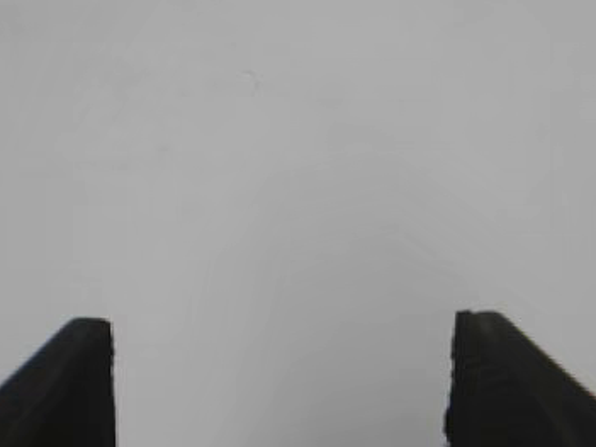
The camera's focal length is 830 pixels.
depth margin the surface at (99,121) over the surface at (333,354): 3.0 inches
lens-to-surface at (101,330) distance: 4.4 inches
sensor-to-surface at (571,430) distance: 3.4 inches
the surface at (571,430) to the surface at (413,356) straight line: 12.1 inches
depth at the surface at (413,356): 15.4 inches
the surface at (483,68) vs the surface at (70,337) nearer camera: the surface at (70,337)
